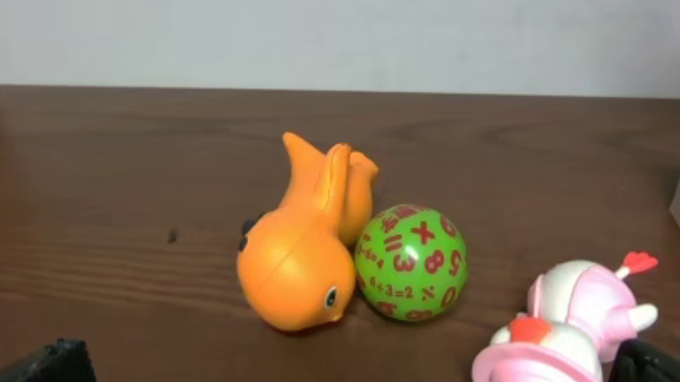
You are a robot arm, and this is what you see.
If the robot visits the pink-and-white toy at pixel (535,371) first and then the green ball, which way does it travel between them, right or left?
left
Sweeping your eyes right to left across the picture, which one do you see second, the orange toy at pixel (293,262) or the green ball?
the orange toy
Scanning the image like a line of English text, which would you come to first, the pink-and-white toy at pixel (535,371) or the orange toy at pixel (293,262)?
the orange toy
